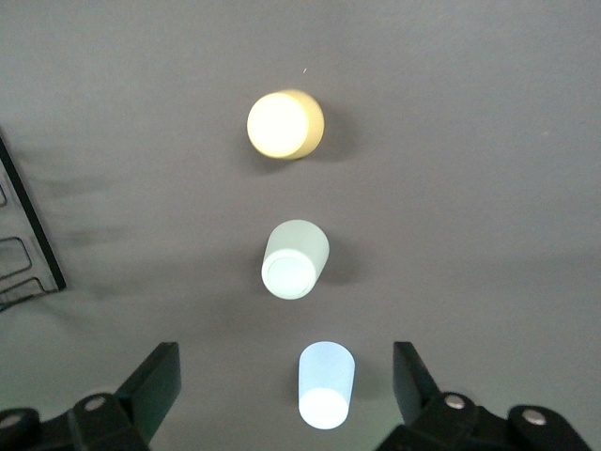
The distance of the grey-green cup located at 294,260 from the blue cup located at 326,385 is about 0.162 metres.
The z-distance from the camera to the grey-green cup located at 294,260 is 0.366 metres.
Measured end to end, the blue cup located at 326,385 is approximately 0.107 metres.
The span of the blue cup located at 326,385 from edge to edge is 0.067 metres.
